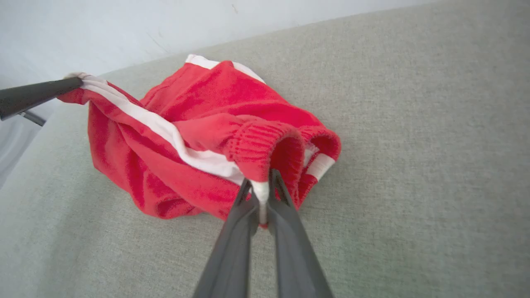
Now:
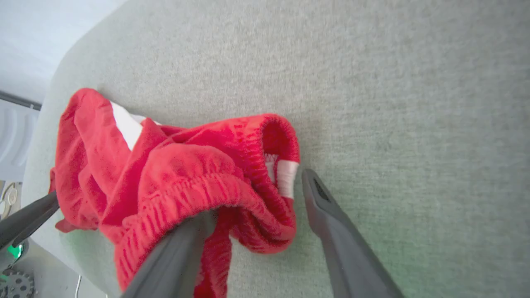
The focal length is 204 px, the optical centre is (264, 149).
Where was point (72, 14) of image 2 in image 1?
[97, 50]
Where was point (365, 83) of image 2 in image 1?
[404, 249]
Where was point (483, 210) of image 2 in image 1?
out of view
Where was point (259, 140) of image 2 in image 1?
moved
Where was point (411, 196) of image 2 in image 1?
out of view
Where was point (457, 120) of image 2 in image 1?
out of view
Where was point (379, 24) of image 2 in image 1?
[417, 192]
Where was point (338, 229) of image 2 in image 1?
on the gripper
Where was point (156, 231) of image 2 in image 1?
moved
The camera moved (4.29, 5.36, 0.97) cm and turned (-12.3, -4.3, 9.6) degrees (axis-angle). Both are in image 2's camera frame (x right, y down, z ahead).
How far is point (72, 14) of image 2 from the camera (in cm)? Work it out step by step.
Same point in image 1: (97, 50)
Lens distortion: too large to triangulate
Depth ≈ 56.8 cm
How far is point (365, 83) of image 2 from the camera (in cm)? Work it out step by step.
Same point in image 1: (404, 249)
Lens distortion: small
Corrected for the turn = (404, 249) rotated by (12.3, 4.3, -9.6) degrees = (428, 178)
Shift in y = 178 - 83 = 95 px
Pixels from centre = 178 - 149 = 29 px
Depth = (focal length · move down - pixels from centre · move ahead) / shift = (204 · 5.36 - 29 · 0.97) / 95 = (1093.44 - 28.13) / 95 = 1065.31 / 95 = 11.2 cm
